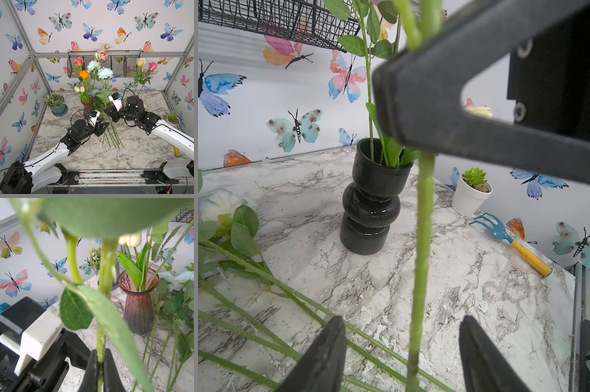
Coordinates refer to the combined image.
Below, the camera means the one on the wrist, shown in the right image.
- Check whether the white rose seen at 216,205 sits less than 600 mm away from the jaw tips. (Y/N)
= Y.
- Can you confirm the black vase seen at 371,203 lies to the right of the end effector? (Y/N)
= N.
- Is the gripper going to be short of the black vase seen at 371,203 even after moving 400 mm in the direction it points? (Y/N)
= N.
